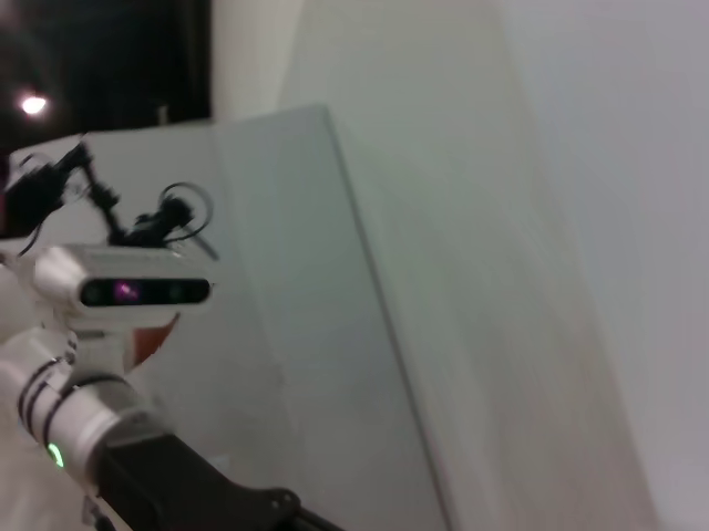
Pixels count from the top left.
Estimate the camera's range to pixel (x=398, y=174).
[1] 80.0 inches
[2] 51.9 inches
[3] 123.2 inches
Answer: [2]
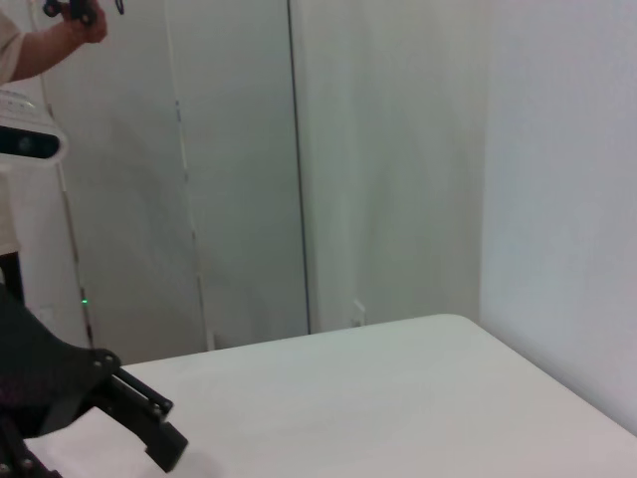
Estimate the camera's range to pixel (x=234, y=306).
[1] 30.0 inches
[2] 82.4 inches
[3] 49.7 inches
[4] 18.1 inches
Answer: [2]
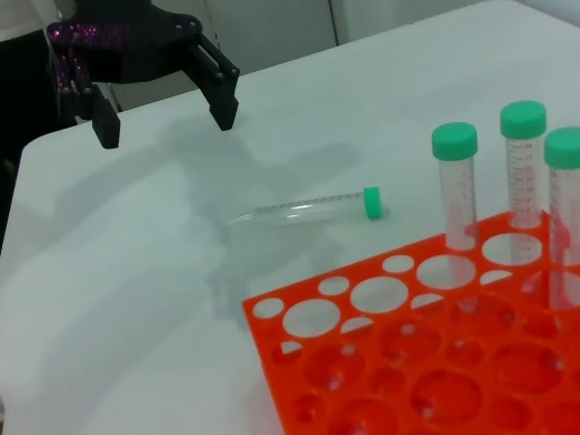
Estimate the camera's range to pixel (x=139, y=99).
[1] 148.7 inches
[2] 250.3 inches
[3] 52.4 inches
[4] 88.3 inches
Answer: [4]
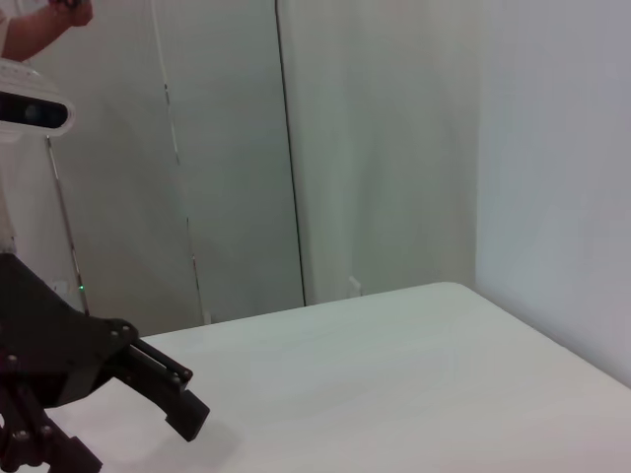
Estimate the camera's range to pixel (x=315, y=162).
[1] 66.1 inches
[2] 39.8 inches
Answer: [1]
